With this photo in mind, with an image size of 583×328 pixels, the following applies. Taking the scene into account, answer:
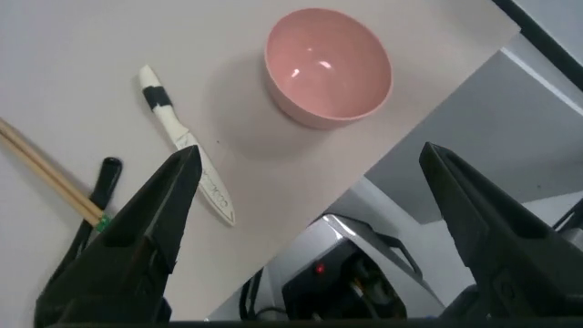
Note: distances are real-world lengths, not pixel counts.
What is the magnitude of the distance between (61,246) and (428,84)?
493 mm

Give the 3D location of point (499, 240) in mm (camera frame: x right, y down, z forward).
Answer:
(59, 20, 82)

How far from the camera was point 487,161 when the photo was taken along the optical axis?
724mm

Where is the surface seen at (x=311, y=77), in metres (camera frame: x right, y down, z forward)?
(0.029, -0.116, 0.382)

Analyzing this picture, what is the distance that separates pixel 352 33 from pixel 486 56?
0.303 metres

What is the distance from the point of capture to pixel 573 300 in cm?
6.4

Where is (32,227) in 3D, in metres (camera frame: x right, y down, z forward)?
(-0.232, 0.054, 0.270)

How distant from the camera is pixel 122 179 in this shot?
0.301 meters

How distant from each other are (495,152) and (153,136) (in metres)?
0.733

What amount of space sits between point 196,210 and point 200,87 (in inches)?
5.82

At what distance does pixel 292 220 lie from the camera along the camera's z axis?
32.7cm

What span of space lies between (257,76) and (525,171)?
2.200ft

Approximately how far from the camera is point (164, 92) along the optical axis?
1.084 ft

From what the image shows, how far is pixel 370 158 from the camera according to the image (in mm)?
376

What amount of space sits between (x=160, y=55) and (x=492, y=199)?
0.371 meters

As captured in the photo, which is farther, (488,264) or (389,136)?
(389,136)

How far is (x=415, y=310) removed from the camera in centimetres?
97.9

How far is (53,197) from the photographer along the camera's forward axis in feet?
0.923

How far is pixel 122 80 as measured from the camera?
336 millimetres

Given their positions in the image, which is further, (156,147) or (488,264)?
(156,147)

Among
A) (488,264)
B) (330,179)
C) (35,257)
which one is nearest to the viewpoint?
(488,264)

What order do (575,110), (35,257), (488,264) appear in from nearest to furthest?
(488,264), (35,257), (575,110)
